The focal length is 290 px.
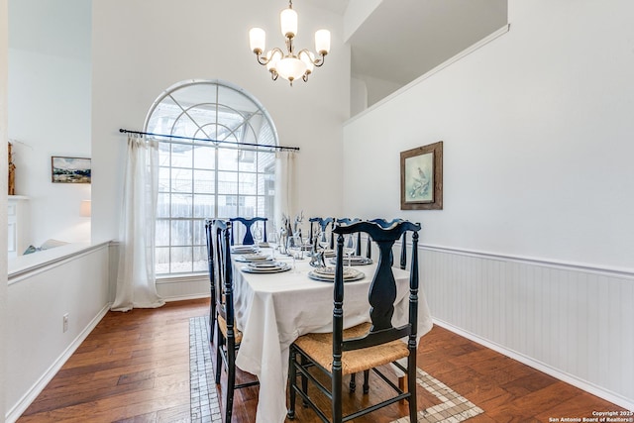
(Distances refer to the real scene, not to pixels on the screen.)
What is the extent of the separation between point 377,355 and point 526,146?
2.03 metres

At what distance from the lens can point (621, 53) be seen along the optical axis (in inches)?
70.1

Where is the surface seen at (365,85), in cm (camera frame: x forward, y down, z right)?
(564, -248, 95)

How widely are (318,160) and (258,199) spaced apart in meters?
1.16

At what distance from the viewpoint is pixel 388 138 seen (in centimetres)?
380

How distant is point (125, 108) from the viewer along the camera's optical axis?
139 inches

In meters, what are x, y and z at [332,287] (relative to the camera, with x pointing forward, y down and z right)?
(1.53, 0.41, 0.08)

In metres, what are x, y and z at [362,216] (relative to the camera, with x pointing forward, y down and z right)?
(4.37, 0.08, 0.69)

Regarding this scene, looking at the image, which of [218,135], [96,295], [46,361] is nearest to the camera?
[46,361]

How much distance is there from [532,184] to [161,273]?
4.26 m

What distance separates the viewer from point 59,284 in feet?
7.16

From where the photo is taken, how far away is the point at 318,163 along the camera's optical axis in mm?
4652

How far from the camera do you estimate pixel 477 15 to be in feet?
13.1

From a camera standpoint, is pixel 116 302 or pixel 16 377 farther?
pixel 116 302

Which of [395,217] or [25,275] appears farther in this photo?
[395,217]

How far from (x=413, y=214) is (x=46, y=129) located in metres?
5.66

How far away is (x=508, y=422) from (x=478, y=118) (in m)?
2.34

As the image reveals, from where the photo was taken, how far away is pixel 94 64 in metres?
3.43

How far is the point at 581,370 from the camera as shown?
1938 mm

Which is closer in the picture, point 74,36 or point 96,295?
point 96,295

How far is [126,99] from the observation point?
3.55 meters

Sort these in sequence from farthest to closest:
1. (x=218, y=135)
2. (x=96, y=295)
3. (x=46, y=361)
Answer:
1. (x=218, y=135)
2. (x=96, y=295)
3. (x=46, y=361)

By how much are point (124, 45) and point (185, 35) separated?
754 mm
